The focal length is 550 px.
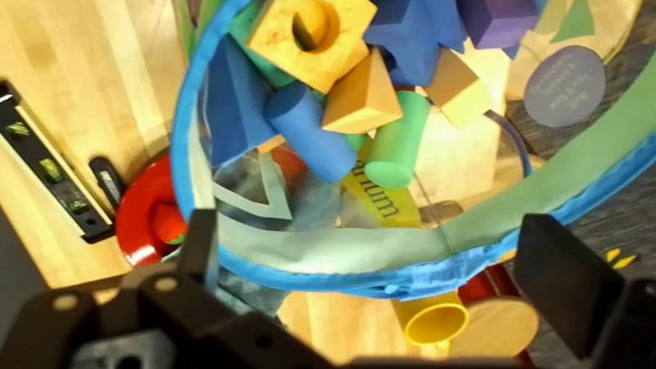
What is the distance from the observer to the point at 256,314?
0.10 metres

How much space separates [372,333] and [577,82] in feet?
1.95

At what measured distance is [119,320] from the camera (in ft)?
0.35

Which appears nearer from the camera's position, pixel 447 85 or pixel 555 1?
pixel 555 1

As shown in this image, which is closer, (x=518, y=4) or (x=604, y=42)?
(x=604, y=42)

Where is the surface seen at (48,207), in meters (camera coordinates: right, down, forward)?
(-0.322, 0.027, 0.602)

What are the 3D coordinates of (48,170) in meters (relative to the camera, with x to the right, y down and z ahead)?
(-0.296, -0.014, 0.553)

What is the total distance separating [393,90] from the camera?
44.2 cm

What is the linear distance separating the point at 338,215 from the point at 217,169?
101 millimetres

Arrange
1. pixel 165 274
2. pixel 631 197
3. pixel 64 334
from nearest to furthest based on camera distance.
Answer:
pixel 64 334, pixel 165 274, pixel 631 197

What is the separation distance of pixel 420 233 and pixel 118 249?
41.5 cm

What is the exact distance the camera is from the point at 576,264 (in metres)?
0.14

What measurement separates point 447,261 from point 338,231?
0.08 meters

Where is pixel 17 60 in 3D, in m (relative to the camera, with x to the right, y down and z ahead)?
(-0.294, -0.118, 0.490)

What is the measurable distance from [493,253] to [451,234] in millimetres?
33

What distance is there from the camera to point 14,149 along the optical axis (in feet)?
1.73

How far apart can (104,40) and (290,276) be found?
0.30 metres

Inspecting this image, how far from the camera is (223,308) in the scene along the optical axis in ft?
0.33

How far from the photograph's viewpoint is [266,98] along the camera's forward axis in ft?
1.38

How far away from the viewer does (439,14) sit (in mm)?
433

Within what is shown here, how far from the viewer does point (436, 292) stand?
16.16 inches

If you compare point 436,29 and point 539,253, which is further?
point 436,29

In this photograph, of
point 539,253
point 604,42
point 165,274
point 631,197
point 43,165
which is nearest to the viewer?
point 165,274
